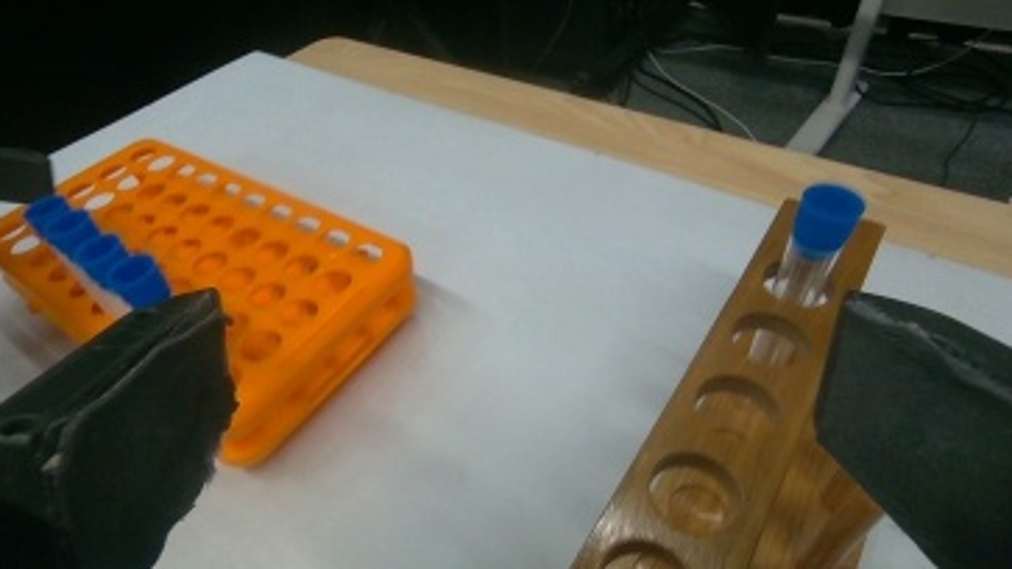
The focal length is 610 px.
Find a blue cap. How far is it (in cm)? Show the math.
Position in the image: (832, 210)
Edges: (817, 256), (837, 186)
Apparent size = √((837 - 817)² + (256 - 186)²) = 73 px
Real size ≈ 2.1 cm
Distance = focal length · real size / apparent size = 610 · 2.1 / 73 = 17.5 cm
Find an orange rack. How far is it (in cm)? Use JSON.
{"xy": [305, 271], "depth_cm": 30.6}
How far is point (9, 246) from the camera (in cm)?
33.6
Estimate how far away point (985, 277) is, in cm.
30.6
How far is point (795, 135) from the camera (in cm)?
143.6
